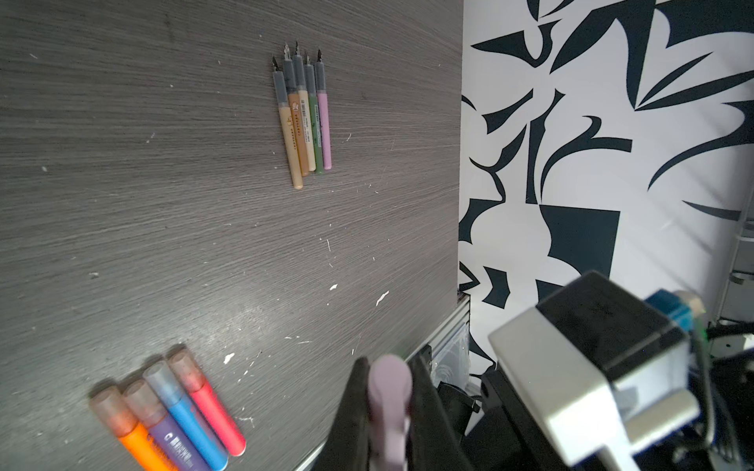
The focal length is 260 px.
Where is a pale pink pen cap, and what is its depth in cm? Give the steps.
Location: (182, 362)
Edges: (176, 353), (199, 389)
Size in the image = √((199 - 176)² + (389 - 353)²) = 43 px
Actual size ≈ 3.9 cm
Distance = focal length · actual size / size in the image = 260 · 3.9 / 43 = 23.6 cm
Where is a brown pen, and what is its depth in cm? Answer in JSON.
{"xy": [294, 100], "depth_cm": 27.8}
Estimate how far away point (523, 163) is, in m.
0.58
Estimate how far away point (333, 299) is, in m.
0.37
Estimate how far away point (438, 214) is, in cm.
56.0
